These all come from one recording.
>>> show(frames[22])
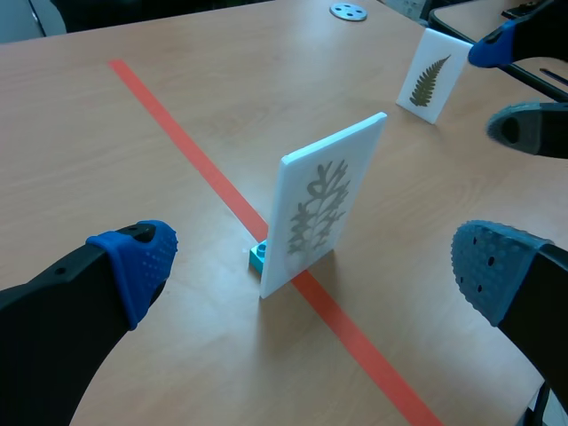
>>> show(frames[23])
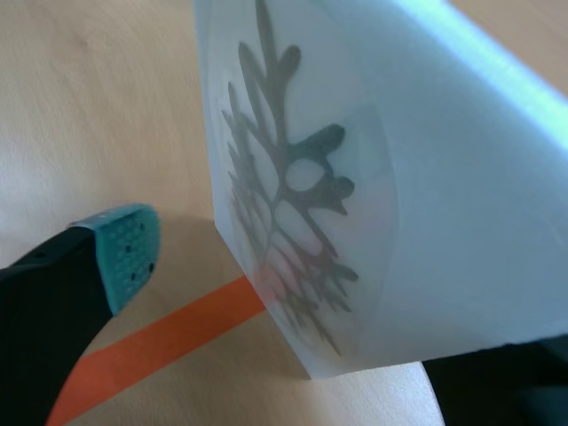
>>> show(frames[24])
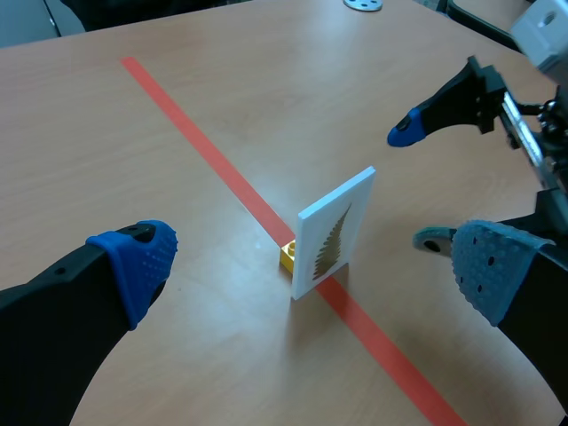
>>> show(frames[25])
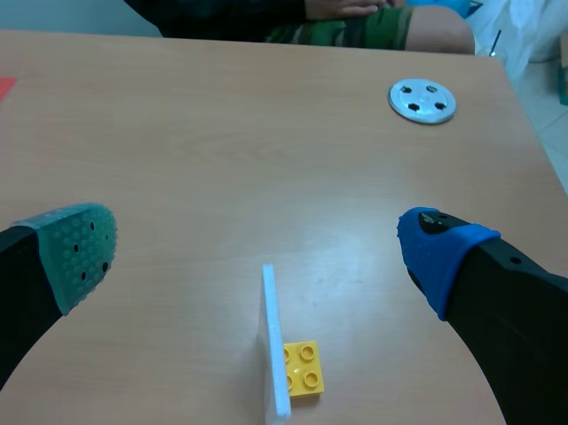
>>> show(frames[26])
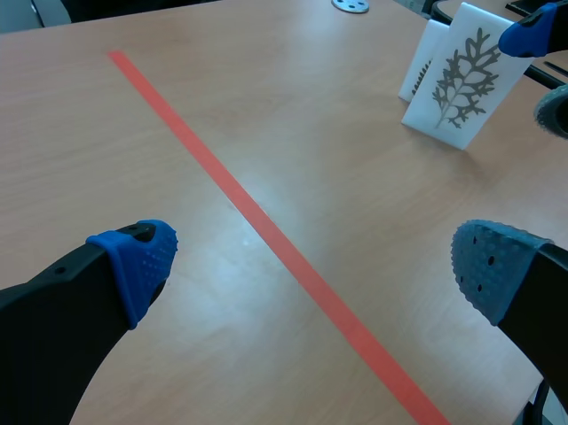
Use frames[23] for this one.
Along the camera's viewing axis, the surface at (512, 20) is 32.1 centimeters out.
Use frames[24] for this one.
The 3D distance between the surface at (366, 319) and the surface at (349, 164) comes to 16.6 centimeters.
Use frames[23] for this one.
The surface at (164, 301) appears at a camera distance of 17.2 centimeters.
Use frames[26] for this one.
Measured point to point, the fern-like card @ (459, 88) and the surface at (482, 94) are 2.6 centimeters apart.
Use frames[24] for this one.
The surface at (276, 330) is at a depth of 26.0 centimeters.
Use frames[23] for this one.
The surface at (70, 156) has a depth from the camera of 20.8 centimeters.
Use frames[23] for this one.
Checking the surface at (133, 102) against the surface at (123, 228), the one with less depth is the surface at (123, 228).
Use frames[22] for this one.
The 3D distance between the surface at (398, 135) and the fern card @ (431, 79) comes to 9.7 centimeters.
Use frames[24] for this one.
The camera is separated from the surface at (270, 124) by 39.3 centimeters.
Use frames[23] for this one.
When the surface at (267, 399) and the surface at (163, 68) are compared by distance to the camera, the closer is the surface at (267, 399).
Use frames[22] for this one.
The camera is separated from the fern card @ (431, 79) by 46.0 centimeters.
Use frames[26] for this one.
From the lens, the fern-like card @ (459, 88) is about 39.7 centimeters away.
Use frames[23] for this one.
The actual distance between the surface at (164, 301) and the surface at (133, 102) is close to 14.0 centimeters.
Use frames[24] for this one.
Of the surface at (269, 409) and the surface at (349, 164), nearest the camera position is the surface at (269, 409).
